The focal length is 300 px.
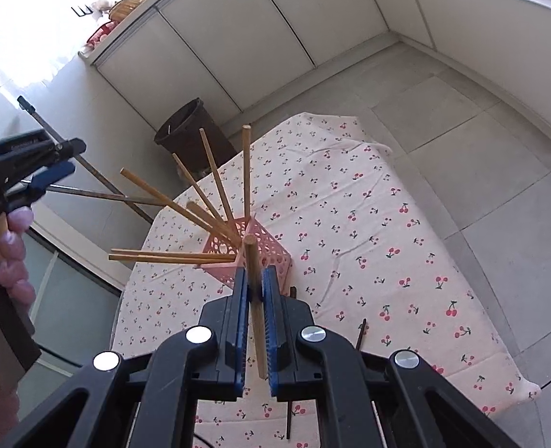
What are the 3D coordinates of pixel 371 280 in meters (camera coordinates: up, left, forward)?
(-0.069, -0.116, 0.343)

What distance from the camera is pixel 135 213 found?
39.13 inches

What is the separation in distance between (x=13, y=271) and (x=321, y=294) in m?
0.333

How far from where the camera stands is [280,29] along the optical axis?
1.062m

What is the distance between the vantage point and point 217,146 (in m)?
1.181

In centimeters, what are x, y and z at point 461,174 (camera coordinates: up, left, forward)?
(11.3, -46.3, 62.7)

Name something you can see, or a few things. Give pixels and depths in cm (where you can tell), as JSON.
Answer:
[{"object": "grey tile floor", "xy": [479, 155], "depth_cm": 62.0}, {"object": "table", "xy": [363, 223], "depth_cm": 39.8}, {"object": "pink holder", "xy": [261, 245]}]

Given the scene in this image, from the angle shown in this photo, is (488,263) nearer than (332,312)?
No

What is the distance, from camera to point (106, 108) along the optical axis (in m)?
1.050

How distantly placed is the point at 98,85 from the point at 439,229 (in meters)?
1.370

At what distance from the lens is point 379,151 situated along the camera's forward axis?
480mm

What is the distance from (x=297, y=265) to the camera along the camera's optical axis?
420 millimetres

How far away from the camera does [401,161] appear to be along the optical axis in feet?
2.514

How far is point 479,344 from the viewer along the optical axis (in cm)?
22.7

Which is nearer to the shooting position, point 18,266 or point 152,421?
point 152,421

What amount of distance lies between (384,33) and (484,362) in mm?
1367

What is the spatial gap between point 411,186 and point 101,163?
1.009 meters

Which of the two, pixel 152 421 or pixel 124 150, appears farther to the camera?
pixel 124 150
